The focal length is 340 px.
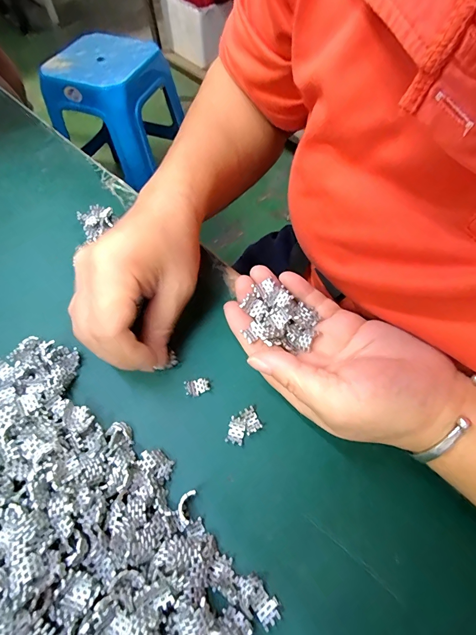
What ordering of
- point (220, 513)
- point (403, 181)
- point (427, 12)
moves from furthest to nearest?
point (220, 513), point (403, 181), point (427, 12)

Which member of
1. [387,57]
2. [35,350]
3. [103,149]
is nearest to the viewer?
[387,57]

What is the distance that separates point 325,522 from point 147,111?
1.441 meters

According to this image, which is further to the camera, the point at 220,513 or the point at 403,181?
the point at 220,513

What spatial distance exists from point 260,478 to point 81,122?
67.81 inches

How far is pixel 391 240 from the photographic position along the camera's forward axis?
187mm

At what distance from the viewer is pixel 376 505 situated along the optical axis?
19.7cm

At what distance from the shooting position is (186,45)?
1425 mm

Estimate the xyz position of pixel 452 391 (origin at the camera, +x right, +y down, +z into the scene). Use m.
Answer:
(0.110, 0.038, 0.175)

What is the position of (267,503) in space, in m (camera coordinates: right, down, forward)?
(0.017, 0.110, 0.201)

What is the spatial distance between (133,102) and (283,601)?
1.143m

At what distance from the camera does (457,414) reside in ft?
0.551

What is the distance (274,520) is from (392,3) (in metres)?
0.247

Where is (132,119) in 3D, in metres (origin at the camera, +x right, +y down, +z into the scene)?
(-0.306, -0.577, 0.991)

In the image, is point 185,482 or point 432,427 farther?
point 185,482

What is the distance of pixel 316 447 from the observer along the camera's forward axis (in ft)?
0.706

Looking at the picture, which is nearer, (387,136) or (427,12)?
(427,12)

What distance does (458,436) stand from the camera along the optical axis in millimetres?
164

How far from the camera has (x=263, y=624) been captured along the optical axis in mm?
170

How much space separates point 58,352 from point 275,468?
0.172m

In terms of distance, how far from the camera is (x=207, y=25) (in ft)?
4.078

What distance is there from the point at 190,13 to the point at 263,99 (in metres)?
1.354

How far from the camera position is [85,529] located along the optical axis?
0.180 meters
